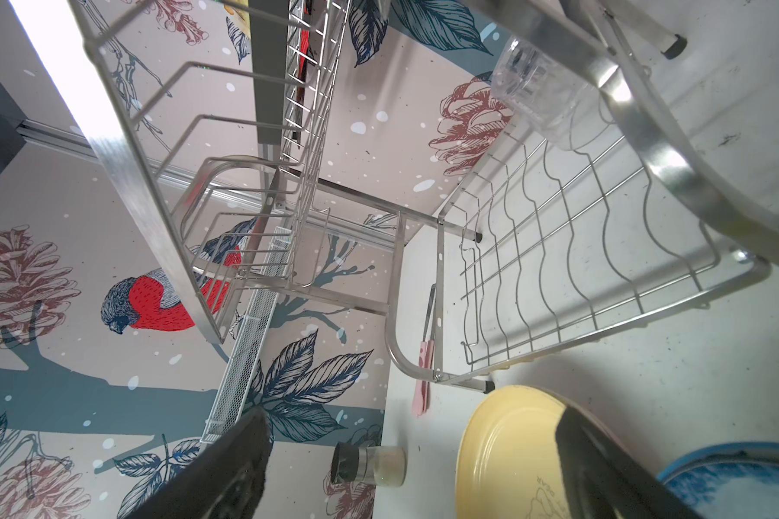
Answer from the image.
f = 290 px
1. In gripper-forward terms, how far away is the yellow plate @ (x=509, y=472) from the tips?
10.3cm.
2. In the end effector's frame, what is the left/right and up/down move toward the yellow plate @ (x=509, y=472)?
9.6cm to the right / 22.0cm down.
3. Please estimate how far the dish rack @ (x=538, y=206) lies ahead of the gripper tips along its pointing axis.
30.5cm.
4. Tell me if the dish rack @ (x=538, y=206) is further right than the fingers.
Yes.
